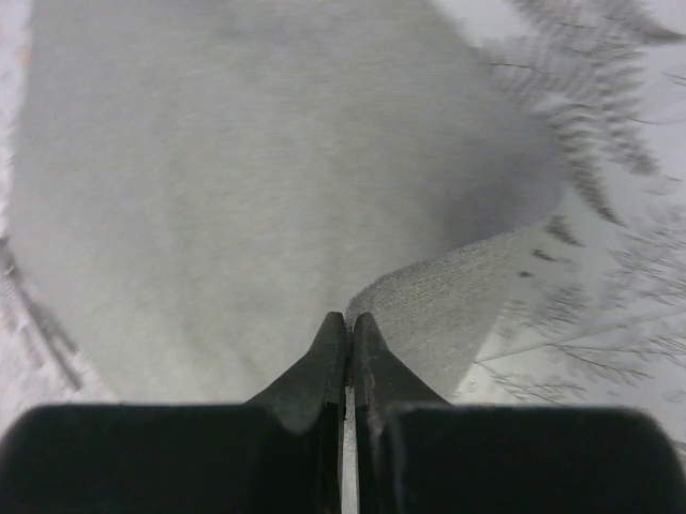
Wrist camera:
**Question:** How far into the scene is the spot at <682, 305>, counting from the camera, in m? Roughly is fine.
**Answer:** That's 0.18 m.

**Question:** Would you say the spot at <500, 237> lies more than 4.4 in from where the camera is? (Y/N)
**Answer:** Y

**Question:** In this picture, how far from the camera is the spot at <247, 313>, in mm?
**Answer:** Looks like 330 mm.

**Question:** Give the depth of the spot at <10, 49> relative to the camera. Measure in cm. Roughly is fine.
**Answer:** That's 40 cm.

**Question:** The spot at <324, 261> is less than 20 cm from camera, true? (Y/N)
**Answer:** N

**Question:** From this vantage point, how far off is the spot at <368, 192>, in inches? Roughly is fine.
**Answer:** Depth: 10 in.

